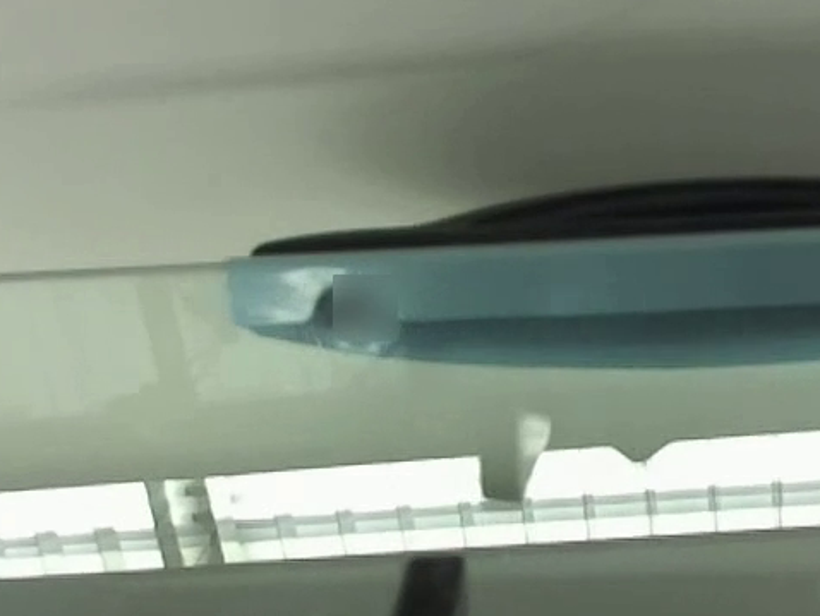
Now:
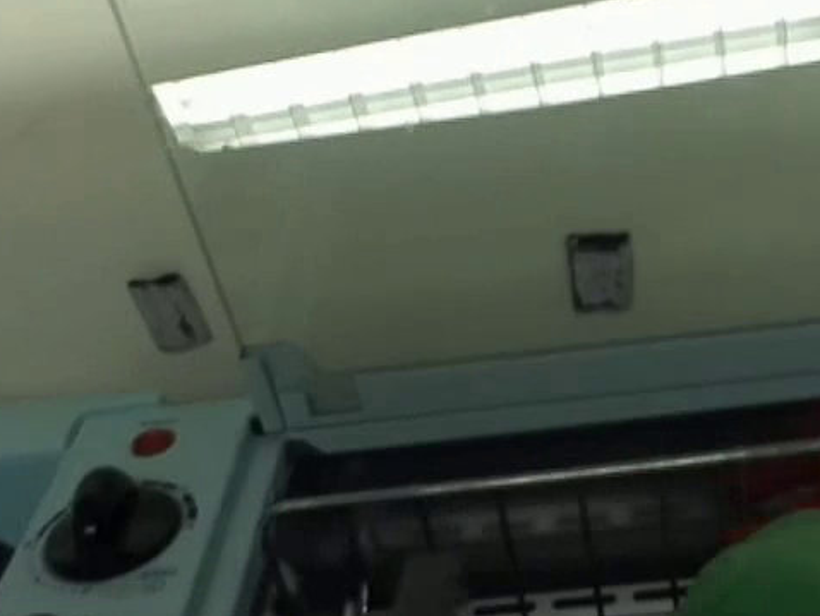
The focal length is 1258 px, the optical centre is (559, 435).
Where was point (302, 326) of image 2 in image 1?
out of view
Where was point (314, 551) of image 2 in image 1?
out of view
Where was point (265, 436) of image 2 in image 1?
out of view
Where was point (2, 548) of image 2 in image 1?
out of view
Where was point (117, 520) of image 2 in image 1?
out of view
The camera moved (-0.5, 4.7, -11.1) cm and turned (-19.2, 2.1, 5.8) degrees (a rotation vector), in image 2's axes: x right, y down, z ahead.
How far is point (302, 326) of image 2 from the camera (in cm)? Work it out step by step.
Match in image 1: out of view, so can't triangulate
Depth ≈ 40.0 cm
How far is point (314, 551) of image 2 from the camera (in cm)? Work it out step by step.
Match in image 1: out of view, so can't triangulate
Depth ≈ 35.1 cm
